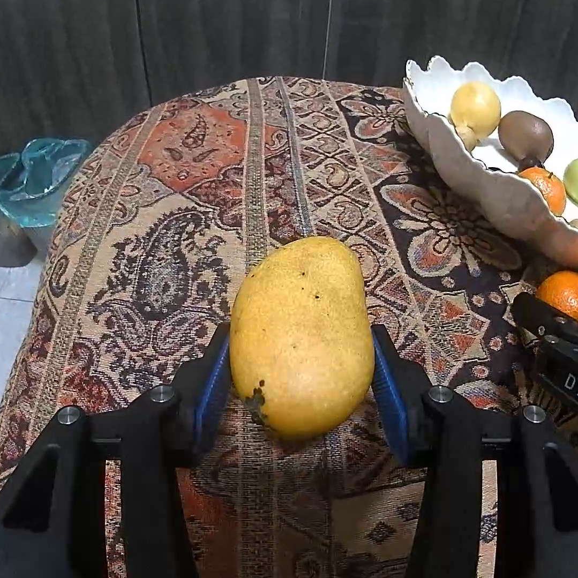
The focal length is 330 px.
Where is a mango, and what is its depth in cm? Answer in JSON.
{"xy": [302, 358], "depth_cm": 8.8}
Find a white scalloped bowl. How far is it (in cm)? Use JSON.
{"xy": [472, 177], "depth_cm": 17.4}
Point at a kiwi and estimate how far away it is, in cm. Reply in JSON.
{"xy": [525, 136], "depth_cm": 24.1}
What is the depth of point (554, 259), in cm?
16.5
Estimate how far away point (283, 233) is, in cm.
19.2
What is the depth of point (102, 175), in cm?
22.1
